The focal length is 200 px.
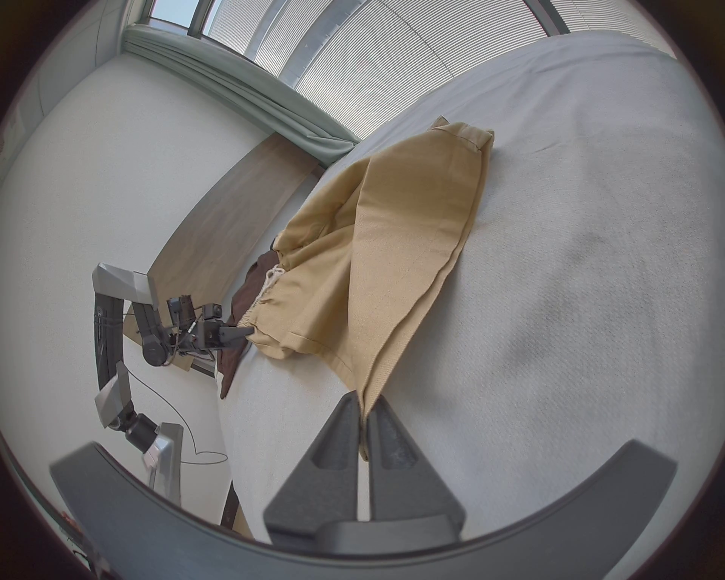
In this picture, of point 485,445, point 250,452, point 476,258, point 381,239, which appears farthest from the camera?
point 250,452

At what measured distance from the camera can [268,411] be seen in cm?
20.7

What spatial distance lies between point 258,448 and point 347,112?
1470 mm

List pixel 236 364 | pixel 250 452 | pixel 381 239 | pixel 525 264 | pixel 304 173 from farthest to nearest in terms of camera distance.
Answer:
pixel 304 173 → pixel 236 364 → pixel 250 452 → pixel 381 239 → pixel 525 264

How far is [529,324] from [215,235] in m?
1.145

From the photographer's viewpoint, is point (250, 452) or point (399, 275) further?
point (250, 452)

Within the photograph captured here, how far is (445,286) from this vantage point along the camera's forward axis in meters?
0.119

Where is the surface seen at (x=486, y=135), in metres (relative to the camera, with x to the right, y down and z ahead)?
(0.102, -0.125, 0.115)

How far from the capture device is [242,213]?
919 mm

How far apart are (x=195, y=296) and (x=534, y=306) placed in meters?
1.086

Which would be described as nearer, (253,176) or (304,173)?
(253,176)

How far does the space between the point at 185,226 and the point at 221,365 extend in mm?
746

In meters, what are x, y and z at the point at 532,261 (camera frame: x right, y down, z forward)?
(0.093, -0.016, 0.084)

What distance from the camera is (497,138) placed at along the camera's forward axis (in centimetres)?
14.9

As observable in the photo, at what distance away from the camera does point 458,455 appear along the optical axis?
0.215ft

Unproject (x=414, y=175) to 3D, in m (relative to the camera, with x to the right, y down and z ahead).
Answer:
(0.041, -0.089, 0.135)

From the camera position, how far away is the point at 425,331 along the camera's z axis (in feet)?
0.383

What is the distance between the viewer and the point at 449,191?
0.131 metres

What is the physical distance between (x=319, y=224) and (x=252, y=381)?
11.34 inches

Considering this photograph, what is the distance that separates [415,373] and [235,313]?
0.560 meters

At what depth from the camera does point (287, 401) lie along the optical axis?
0.616ft

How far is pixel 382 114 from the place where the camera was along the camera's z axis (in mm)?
903
